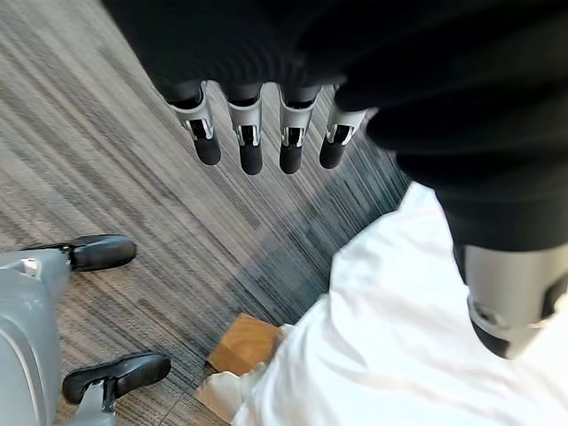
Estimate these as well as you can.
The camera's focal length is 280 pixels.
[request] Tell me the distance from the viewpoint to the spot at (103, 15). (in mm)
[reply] ~569mm
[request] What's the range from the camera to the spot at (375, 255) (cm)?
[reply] ~41.1cm
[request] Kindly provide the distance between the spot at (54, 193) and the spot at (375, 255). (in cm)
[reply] ~58.4cm
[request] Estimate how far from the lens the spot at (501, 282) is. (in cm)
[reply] ~7.2cm
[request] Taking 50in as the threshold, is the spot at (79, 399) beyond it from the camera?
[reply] no
